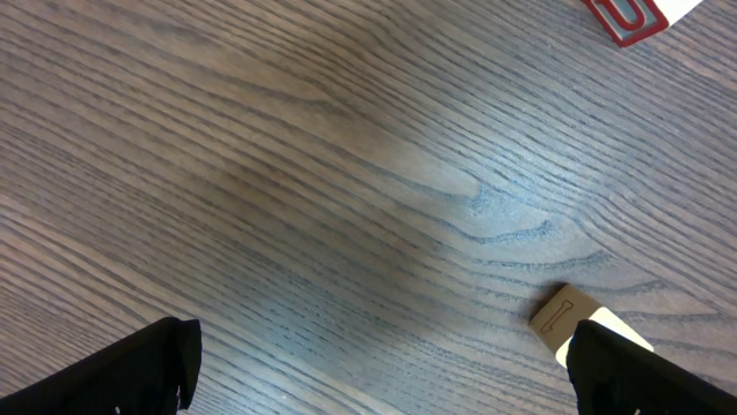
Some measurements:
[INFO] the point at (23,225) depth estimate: 18.4 centimetres
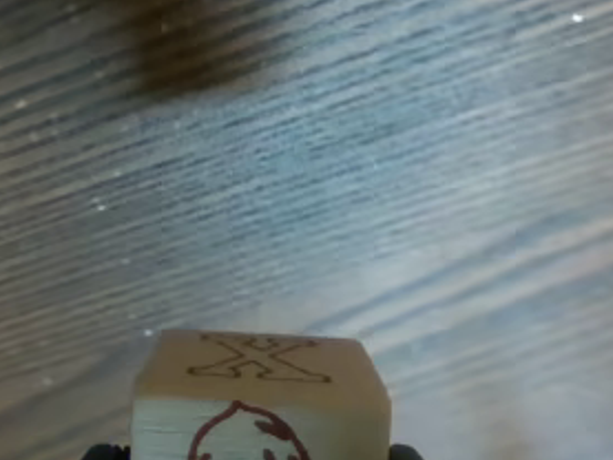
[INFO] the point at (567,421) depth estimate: 22.4 centimetres
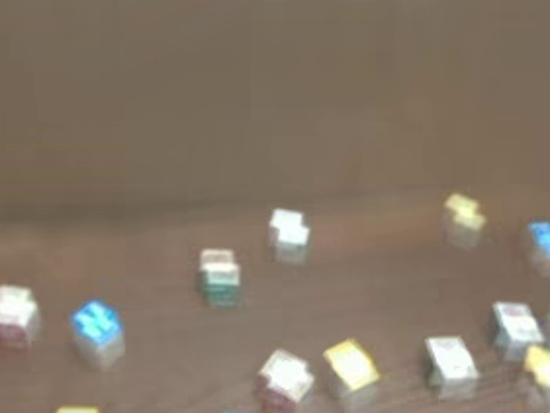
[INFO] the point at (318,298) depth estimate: 63.3 centimetres
